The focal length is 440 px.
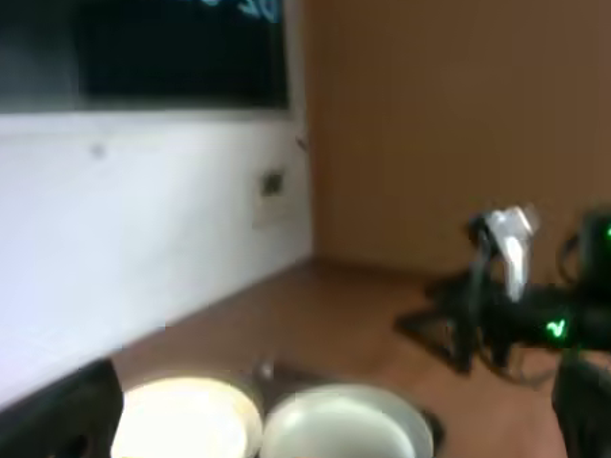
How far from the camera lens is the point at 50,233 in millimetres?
660

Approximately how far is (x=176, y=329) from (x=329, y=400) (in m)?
0.360

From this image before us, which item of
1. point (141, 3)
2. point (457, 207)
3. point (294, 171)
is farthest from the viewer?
point (294, 171)

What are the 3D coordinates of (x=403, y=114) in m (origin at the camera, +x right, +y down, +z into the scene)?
(0.232, -0.271, 1.024)

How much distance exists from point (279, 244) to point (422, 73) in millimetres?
524

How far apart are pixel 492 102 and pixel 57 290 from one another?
880mm

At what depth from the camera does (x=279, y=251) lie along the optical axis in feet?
3.610

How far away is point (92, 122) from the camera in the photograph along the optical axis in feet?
2.258

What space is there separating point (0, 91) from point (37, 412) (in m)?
0.653

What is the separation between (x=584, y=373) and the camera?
8.1 cm

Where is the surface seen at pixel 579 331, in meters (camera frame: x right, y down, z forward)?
(0.222, 0.083, 0.340)

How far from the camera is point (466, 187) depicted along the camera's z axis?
3.204ft

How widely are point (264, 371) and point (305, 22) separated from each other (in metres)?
0.876

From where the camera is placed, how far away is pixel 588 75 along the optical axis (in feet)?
2.662

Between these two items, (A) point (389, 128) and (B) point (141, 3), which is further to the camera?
(A) point (389, 128)

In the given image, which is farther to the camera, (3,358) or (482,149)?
(482,149)

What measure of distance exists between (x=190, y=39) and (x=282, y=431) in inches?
26.64

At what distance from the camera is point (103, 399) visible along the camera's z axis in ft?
0.301

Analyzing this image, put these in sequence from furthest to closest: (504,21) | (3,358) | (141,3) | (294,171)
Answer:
(294,171)
(504,21)
(141,3)
(3,358)

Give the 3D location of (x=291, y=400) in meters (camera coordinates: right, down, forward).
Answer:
(-0.016, 0.211, 0.546)

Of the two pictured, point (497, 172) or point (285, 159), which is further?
point (285, 159)

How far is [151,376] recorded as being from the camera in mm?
661

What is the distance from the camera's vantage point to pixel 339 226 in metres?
1.185
